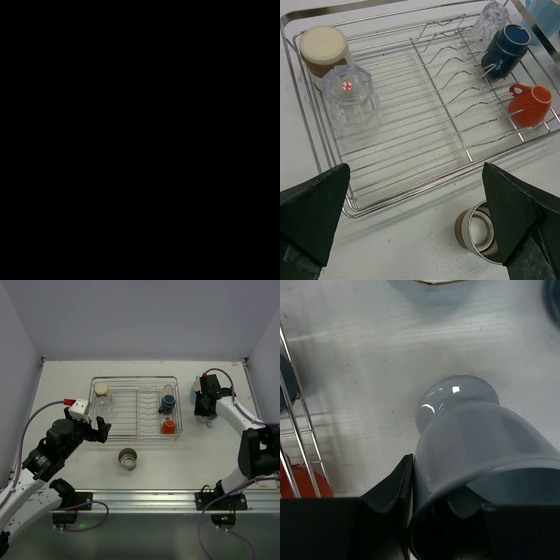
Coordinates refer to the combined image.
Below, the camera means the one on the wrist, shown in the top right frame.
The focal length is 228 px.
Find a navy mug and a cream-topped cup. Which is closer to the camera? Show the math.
Navy mug: at (504, 49), depth ≈ 38.9 cm
Cream-topped cup: at (323, 46), depth ≈ 31.0 cm
Depths: 31.0 < 38.9
Closer: cream-topped cup
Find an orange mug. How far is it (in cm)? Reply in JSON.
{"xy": [530, 105], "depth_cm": 37.7}
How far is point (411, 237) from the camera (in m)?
0.338
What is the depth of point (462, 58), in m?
0.483
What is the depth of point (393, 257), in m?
0.324
